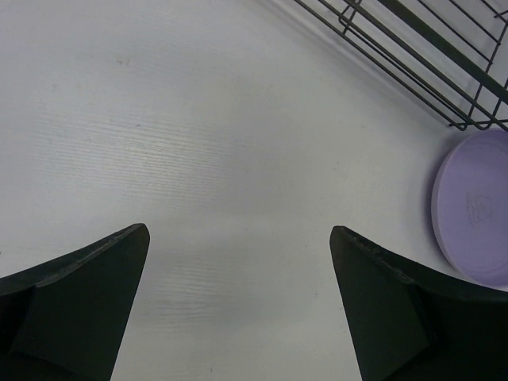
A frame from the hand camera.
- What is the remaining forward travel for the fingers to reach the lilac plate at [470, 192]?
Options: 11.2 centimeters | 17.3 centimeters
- 17.3 centimeters
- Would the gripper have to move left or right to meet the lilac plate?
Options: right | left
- right
